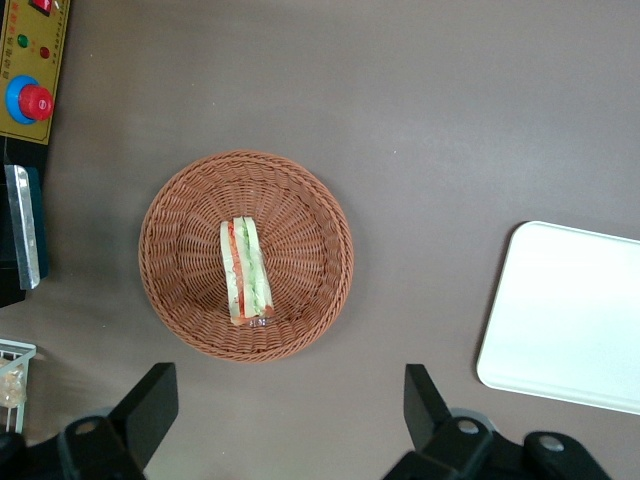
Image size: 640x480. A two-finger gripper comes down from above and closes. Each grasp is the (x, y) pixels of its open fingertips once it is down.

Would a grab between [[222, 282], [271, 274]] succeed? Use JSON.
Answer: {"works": true}

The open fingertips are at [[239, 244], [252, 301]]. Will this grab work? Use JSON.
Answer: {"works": false, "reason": "finger_hits_object"}

